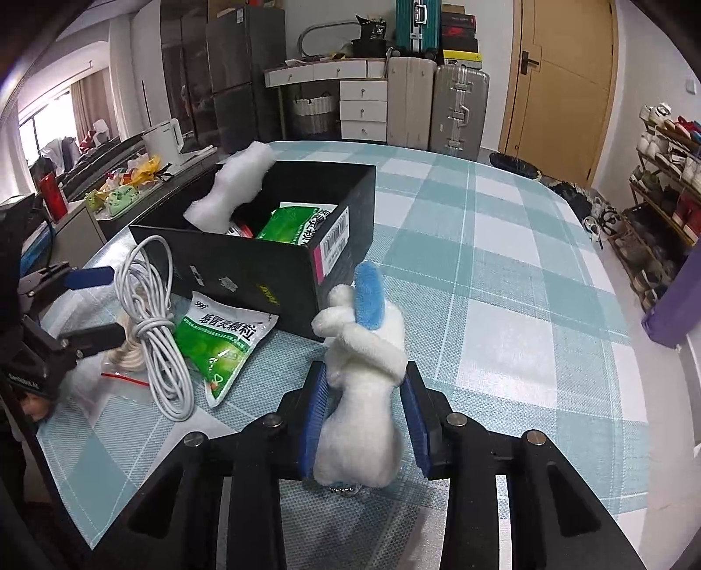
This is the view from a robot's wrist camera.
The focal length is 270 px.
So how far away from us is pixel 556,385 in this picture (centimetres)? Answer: 14.4 cm
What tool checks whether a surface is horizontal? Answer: A spirit level
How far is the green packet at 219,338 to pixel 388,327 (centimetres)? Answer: 10.4 cm
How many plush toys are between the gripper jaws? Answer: There is one plush toy between the jaws.
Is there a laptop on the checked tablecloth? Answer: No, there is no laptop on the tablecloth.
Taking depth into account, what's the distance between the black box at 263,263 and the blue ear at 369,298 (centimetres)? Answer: 5.8 cm
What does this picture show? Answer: A gripper is around a white plush toy on a checked tablecloth, near a black box, a coiled white cable and a green packet, with suitcases, a wooden door and a shoe rack behind.
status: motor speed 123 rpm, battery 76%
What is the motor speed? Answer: 123 rpm
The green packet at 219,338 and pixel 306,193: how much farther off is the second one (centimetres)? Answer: 6.9 cm
